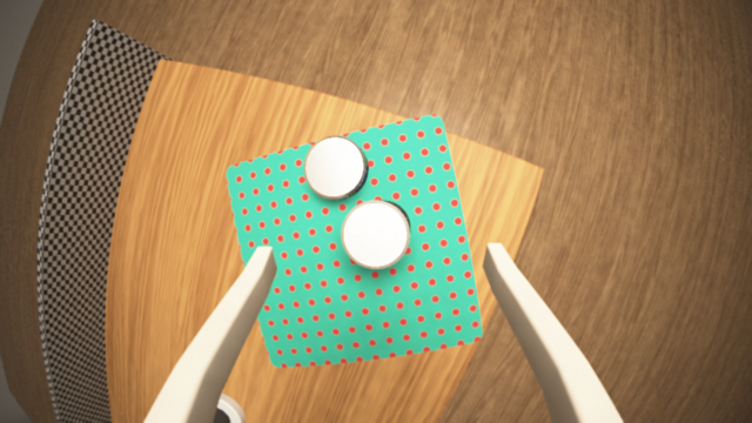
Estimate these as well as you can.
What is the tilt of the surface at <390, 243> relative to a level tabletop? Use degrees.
0°

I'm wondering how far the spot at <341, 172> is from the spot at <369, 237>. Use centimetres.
11.7 centimeters

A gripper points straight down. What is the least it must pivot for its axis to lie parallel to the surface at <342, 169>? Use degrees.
90°

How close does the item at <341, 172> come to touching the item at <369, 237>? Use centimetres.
2.3 centimeters

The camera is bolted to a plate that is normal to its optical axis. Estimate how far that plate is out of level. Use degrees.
7°

